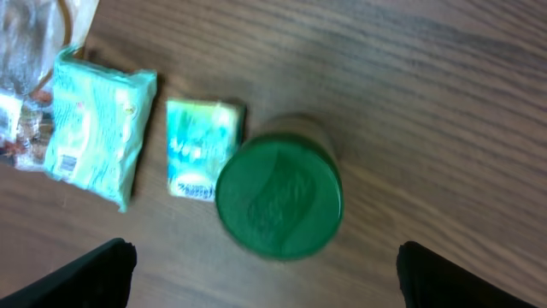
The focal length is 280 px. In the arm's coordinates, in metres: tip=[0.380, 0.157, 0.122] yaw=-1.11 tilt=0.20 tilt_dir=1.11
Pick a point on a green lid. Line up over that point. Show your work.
Green lid: at (279, 204)
Spot straight below the gripper: (282, 199)
Offset right in the picture ≈ -0.001 m
Offset up in the picture ≈ -0.002 m
Picture right, in the arm's axes = (cos(yaw), sin(yaw)) = (cos(-1.11), sin(-1.11)) = (0.445, -0.896)
Picture up, in the arm's axes = (-sin(yaw), cos(yaw)) = (0.896, 0.445)
Move = offset right * picture right + offset up * picture up = -0.001 * (0.445, -0.896) + (-0.002) * (0.896, 0.445) = (-0.002, 0.000) m
Goal = tip + move = (0.380, 0.157) + (-0.002, 0.000) = (0.378, 0.157) m
Distance to move = sqrt((-0.002)^2 + 0.000^2) = 0.002 m
Lined up to begin with (within 0.02 m)? 0.002 < 0.02, so yes
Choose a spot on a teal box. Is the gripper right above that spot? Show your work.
Teal box: at (203, 122)
Spot straight below the gripper: (282, 199)
Offset right in the picture ≈ -0.060 m
Offset up in the picture ≈ 0.028 m
Picture right, in the arm's axes = (cos(yaw), sin(yaw)) = (cos(-1.11), sin(-1.11)) = (0.445, -0.896)
Picture up, in the arm's axes = (-sin(yaw), cos(yaw)) = (0.896, 0.445)
Move = offset right * picture right + offset up * picture up = -0.060 * (0.445, -0.896) + 0.028 * (0.896, 0.445) = (-0.002, 0.066) m
Goal = tip + move = (0.380, 0.157) + (-0.002, 0.066) = (0.378, 0.223) m
Distance to move = sqrt((-0.002)^2 + 0.066^2) = 0.066 m
Lined up (within 0.02 m)? 0.066 >= 0.02, so no
